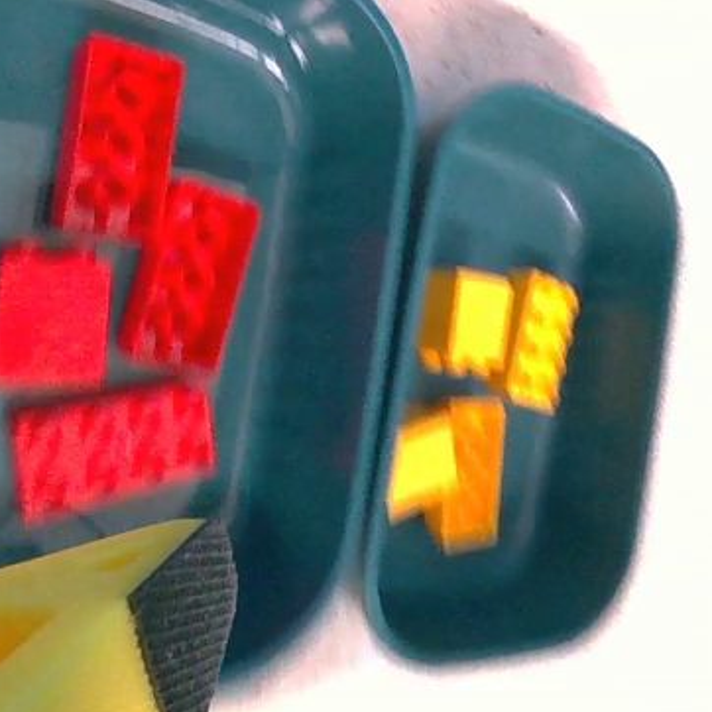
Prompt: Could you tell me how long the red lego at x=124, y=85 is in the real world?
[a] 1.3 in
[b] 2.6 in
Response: [b]

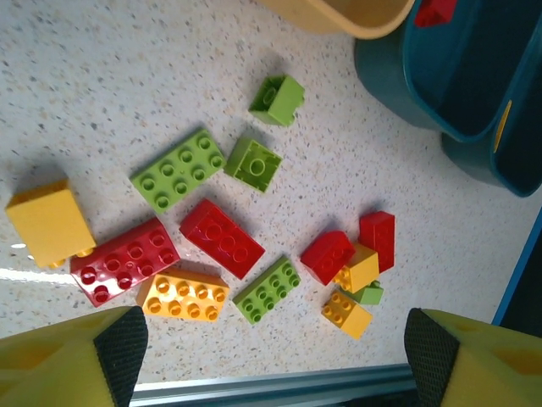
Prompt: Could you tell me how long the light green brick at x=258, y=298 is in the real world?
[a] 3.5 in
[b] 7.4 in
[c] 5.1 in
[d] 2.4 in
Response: [d]

